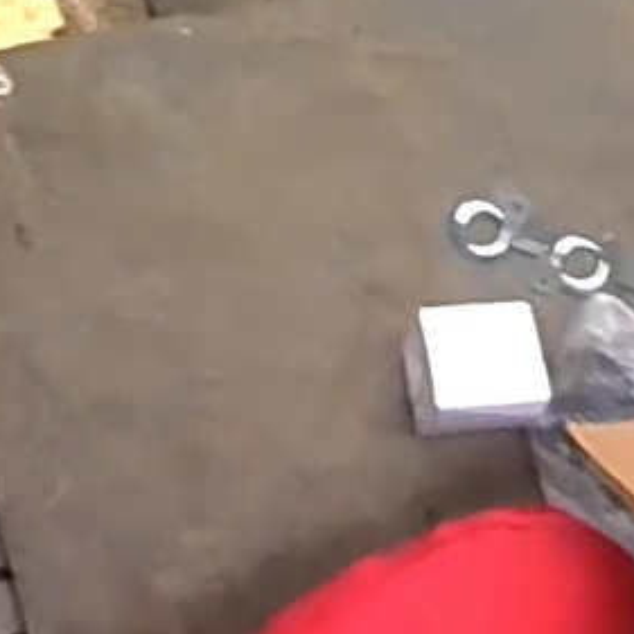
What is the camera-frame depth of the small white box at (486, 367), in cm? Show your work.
Opposite edges: (404, 367), (548, 367)
True span across the line of sight ≈ 9.9 cm
Apparent span = 548 − 404 = 144 px
Focal length ≈ 1320 px
Depth = focal length × true span / apparent span = 1320 × 9.9 / 144 = 90.8 cm
